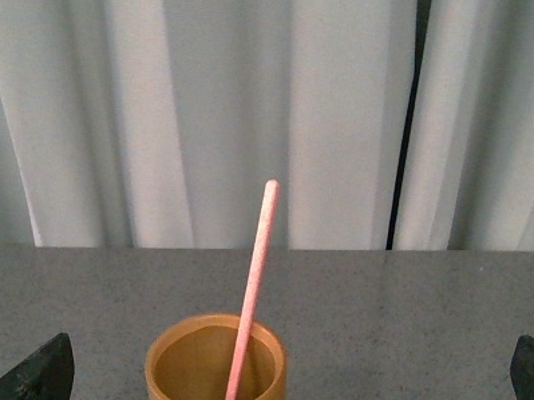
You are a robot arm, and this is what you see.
| jaw tip to the chopstick at (253, 297) distance | 224 millimetres |
